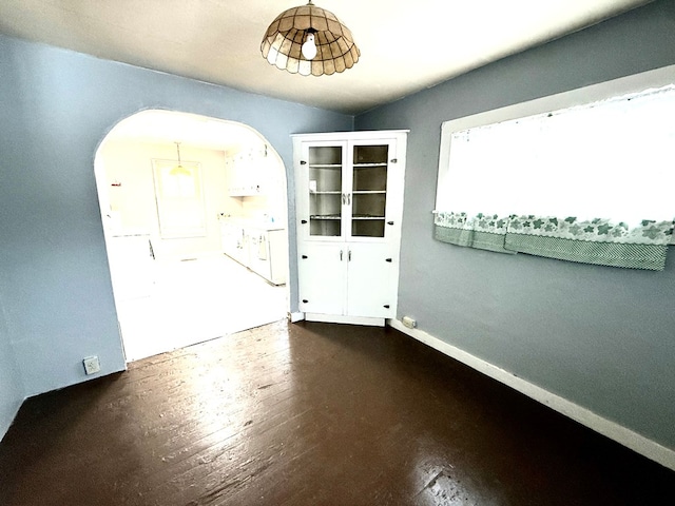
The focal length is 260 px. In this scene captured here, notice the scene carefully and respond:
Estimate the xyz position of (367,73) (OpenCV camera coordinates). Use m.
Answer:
(0.23, -1.40, 2.06)

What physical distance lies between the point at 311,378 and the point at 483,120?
234 centimetres

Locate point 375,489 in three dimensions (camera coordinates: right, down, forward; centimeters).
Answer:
(18, 112, 125)

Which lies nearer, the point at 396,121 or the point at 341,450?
the point at 341,450

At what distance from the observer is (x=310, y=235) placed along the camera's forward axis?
2875mm

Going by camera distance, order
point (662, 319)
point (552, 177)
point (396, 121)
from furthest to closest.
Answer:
point (396, 121)
point (552, 177)
point (662, 319)

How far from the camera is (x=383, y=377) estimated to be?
208cm

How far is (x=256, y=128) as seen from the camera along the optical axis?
252cm

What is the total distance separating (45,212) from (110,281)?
1.93 ft

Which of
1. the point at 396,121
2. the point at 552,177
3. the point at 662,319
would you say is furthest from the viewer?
the point at 396,121

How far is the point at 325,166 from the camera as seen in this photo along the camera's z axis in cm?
283

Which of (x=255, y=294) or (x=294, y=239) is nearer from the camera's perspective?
(x=294, y=239)

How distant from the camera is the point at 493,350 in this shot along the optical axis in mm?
2047

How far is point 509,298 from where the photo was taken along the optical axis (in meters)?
1.92

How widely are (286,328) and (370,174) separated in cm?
190

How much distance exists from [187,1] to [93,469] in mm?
2387

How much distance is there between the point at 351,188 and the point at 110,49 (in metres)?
2.00

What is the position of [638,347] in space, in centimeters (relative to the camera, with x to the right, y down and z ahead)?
(161, 50, 141)

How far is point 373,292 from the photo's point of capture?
285 cm

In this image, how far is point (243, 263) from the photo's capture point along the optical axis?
5.44 metres

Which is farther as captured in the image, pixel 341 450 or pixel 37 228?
pixel 37 228

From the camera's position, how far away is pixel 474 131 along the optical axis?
200 cm

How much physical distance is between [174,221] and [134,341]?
4.12 metres
